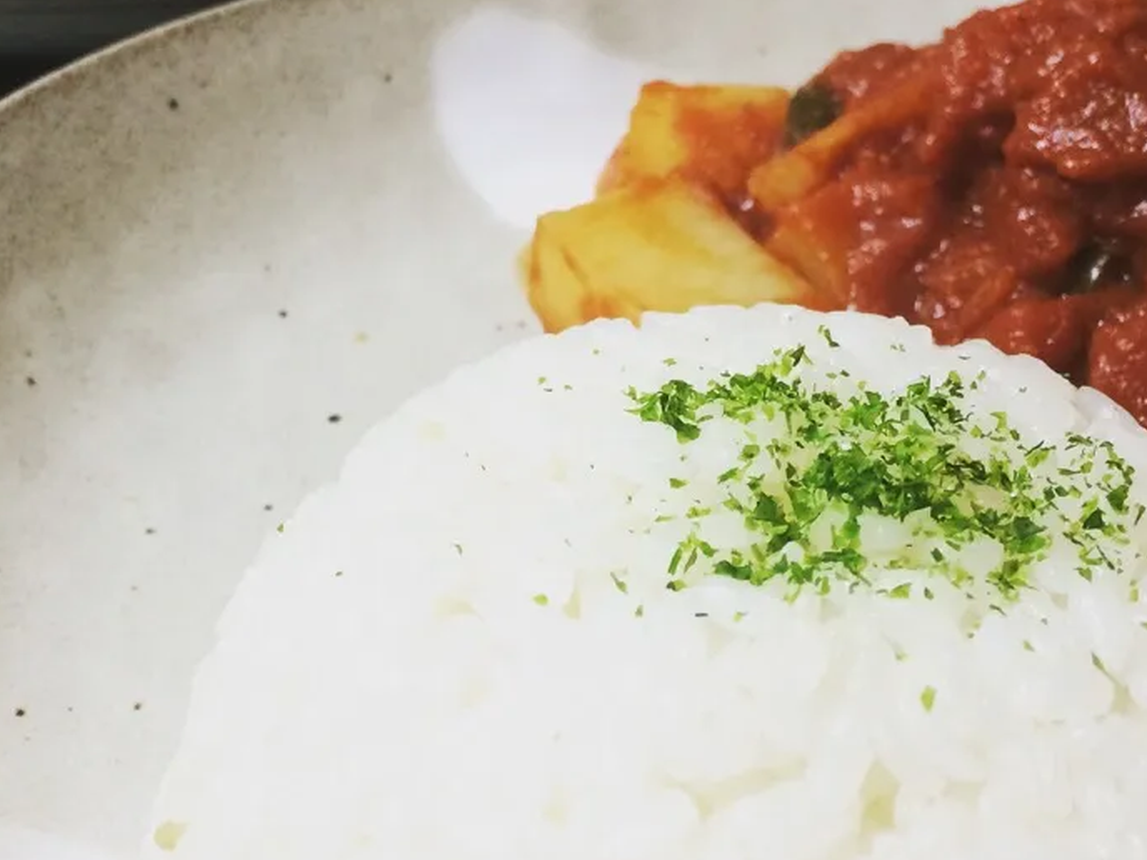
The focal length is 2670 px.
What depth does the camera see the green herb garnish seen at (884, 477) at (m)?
0.241 metres.
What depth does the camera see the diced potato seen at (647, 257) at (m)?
0.291 metres.
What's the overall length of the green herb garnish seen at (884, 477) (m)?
0.046 metres.
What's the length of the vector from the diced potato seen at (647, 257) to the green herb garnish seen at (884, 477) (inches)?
2.3 inches.
